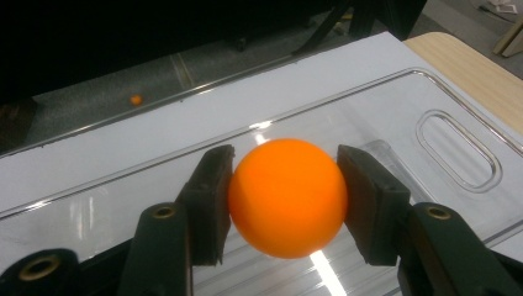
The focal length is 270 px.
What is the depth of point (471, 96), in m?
0.278
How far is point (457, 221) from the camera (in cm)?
6.2
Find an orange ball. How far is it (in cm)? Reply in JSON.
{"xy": [288, 188], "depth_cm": 7.9}
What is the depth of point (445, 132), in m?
0.228
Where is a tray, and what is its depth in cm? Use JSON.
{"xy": [402, 117], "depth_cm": 19.3}
